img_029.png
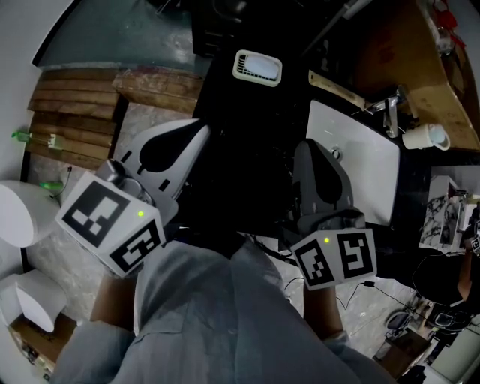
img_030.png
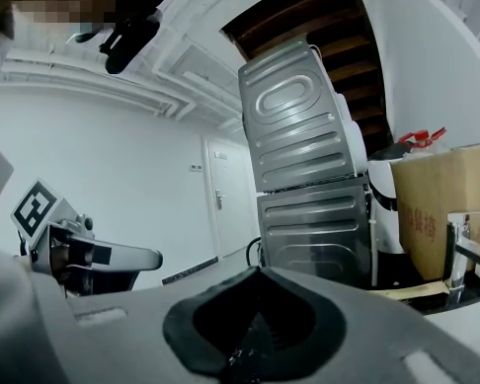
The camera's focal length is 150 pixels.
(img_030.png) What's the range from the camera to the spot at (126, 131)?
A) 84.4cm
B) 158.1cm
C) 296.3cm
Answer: B
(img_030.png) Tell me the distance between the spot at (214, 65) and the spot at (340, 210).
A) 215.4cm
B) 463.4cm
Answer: A
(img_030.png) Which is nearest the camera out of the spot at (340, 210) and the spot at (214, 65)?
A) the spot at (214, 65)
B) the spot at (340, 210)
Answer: B
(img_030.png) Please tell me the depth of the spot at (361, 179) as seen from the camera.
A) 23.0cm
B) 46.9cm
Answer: B
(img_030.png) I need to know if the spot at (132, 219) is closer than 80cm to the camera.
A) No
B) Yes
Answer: A
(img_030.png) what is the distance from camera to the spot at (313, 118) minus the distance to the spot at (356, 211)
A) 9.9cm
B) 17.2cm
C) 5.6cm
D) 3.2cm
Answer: A
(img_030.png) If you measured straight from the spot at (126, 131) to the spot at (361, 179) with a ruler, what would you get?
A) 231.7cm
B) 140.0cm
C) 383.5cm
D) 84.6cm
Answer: A
